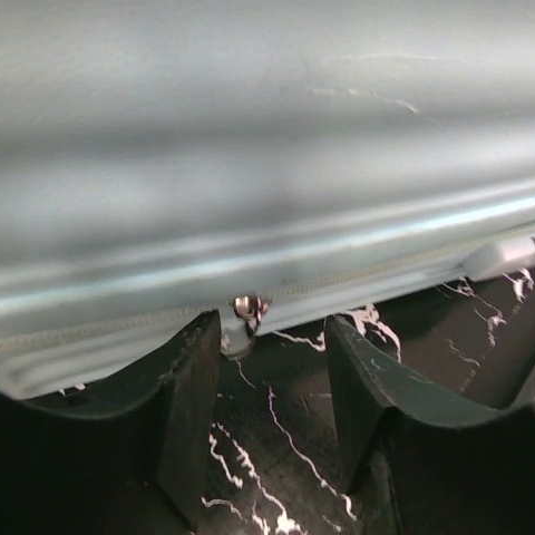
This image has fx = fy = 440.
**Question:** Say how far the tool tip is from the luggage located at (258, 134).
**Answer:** 8.1 centimetres

